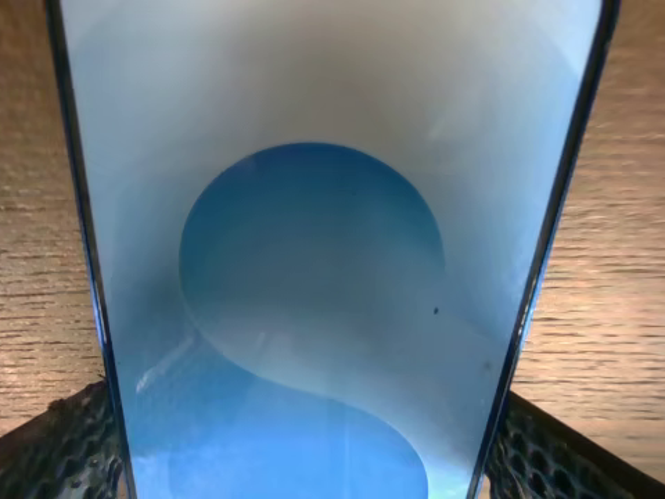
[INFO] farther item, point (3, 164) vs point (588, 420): Point (588, 420)
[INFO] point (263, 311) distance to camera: 7.7 cm
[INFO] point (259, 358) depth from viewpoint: 8.1 cm
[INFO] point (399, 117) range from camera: 6.8 cm
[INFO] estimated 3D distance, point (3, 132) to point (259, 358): 6.1 cm
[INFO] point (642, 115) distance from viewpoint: 7.9 cm
